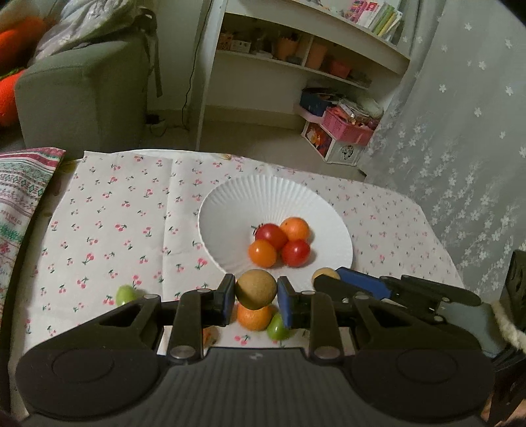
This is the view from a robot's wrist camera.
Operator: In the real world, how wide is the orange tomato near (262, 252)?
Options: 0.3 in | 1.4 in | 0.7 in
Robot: 1.4 in
